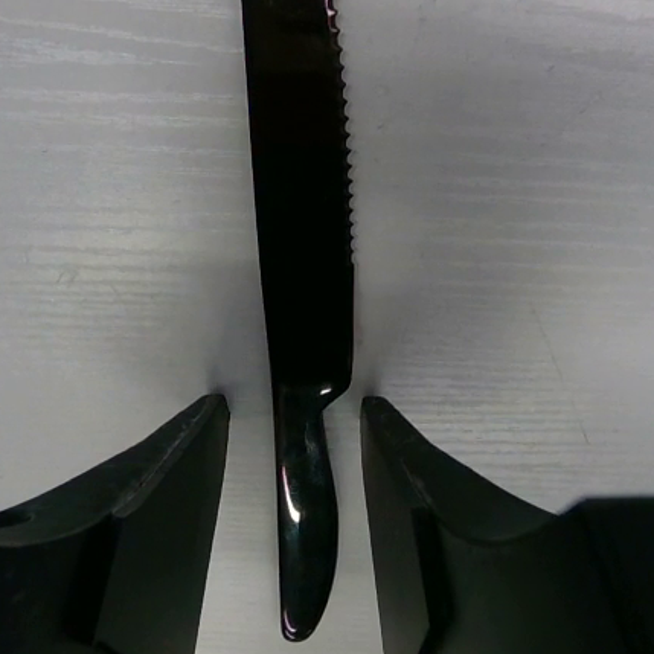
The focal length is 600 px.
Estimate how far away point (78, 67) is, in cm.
10.7
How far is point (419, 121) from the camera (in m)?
0.113
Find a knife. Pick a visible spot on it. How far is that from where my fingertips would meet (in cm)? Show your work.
Where the fingertips would meet: at (294, 406), depth ~ 14.9 cm
Knife: at (296, 101), depth ~ 10.9 cm
Forward = object depth - fingertip depth = 10.9 - 14.9 = -4.0 cm
Right of the fingertips ~ 0.2 cm
Down from the fingertips ~ -6.0 cm
Straight-line distance = sqrt(forward**2 + right**2 + down**2) = sqrt((-4.0)**2 + 0.2**2 + (-6.0)**2) = 7.2 cm
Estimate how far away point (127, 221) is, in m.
0.123
